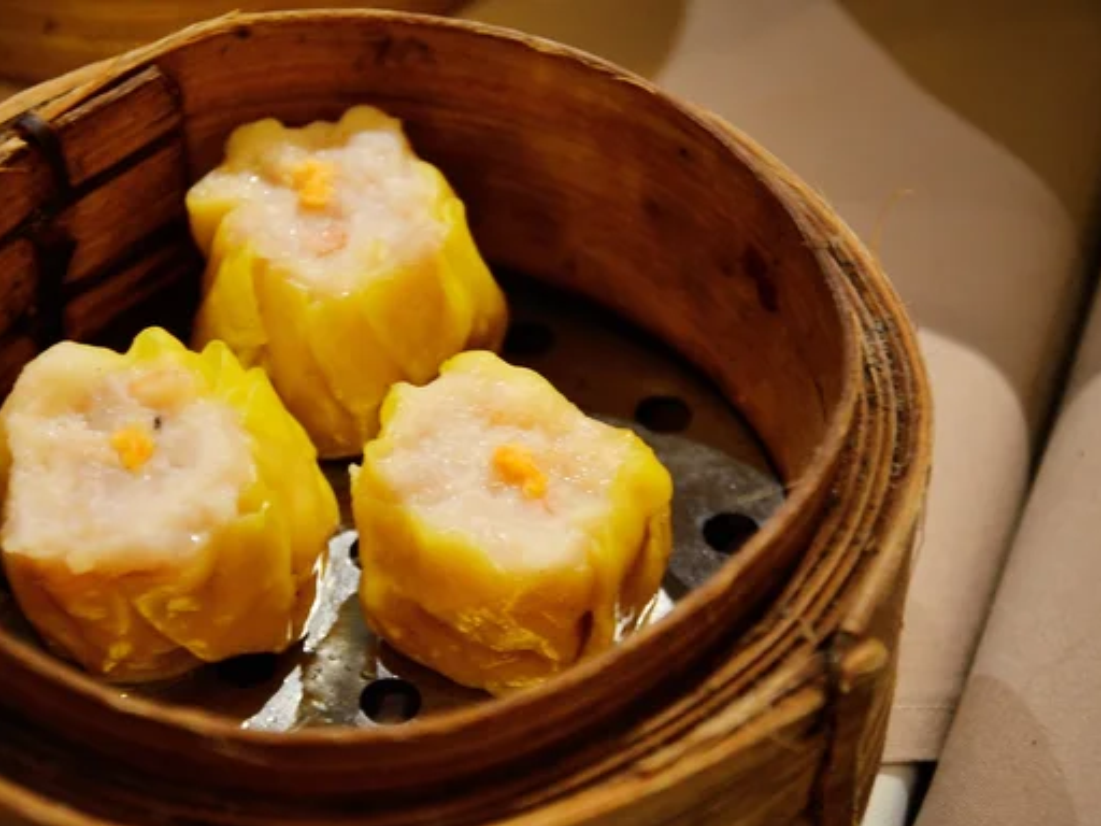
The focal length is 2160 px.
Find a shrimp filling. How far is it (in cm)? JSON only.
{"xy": [330, 203], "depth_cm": 29.4}
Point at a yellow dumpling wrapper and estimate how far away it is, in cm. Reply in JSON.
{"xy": [158, 506], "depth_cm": 25.9}
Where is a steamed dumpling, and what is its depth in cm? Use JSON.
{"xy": [338, 269], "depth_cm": 28.8}
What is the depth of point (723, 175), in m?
0.278
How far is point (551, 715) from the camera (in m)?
0.216
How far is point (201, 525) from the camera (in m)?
0.259
